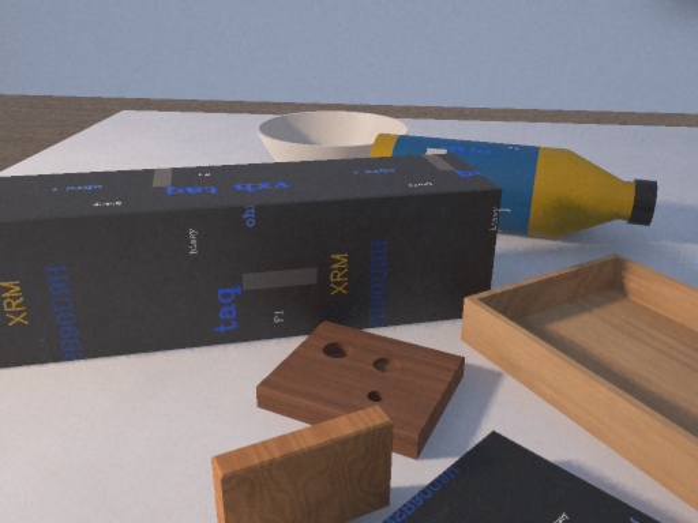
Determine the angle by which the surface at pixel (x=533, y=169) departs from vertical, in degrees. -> About 45 degrees.
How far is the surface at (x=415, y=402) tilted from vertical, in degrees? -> About 90 degrees.
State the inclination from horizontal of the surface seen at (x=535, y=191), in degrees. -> About 72 degrees.
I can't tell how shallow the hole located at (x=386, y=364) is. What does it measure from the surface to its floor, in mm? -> About 3 mm.
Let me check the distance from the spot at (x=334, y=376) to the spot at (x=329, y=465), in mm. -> About 74 mm.
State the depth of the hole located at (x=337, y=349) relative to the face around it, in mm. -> About 6 mm.
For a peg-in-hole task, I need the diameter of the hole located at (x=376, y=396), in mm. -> About 7 mm.
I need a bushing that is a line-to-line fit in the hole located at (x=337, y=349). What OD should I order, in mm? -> About 14 mm.
